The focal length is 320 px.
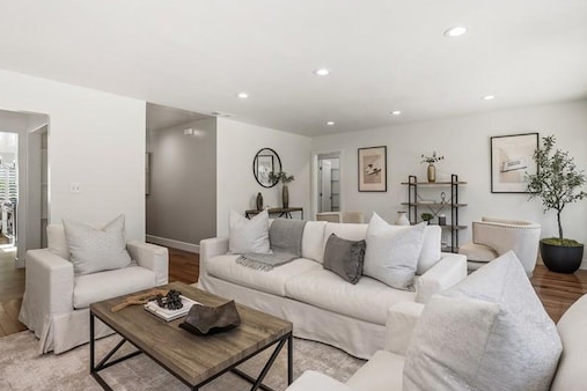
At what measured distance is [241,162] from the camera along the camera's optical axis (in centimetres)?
573

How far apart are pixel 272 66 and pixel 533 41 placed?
2.10 metres

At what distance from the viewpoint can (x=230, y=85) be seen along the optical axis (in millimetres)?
3502

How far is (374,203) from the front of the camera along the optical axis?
6.26 m

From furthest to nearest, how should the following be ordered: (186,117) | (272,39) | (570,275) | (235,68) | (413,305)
1. (186,117)
2. (570,275)
3. (235,68)
4. (272,39)
5. (413,305)

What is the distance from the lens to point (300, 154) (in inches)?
273

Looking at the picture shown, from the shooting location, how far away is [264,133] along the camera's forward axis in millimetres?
6094

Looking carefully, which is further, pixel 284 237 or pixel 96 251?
pixel 284 237

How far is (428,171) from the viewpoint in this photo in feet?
17.6

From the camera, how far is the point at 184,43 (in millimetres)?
2468

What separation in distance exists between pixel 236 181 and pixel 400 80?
3310 millimetres

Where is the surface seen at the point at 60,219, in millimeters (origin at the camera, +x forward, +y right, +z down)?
(3515, -2469, 242)

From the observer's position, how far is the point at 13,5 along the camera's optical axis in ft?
6.46

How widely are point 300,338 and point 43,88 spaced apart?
11.6 feet

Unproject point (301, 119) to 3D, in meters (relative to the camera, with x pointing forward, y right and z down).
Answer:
(5.31, 0.14, -1.28)

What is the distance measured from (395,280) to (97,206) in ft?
11.1

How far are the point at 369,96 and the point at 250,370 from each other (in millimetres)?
3200

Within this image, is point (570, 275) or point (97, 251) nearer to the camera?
point (97, 251)

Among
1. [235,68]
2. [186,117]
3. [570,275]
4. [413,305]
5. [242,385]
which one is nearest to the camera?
[413,305]

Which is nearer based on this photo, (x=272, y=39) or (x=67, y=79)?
(x=272, y=39)

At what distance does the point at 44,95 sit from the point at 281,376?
3542 mm

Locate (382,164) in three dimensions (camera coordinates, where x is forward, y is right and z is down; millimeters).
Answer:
(6068, 1709, -597)

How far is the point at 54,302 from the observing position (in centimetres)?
236
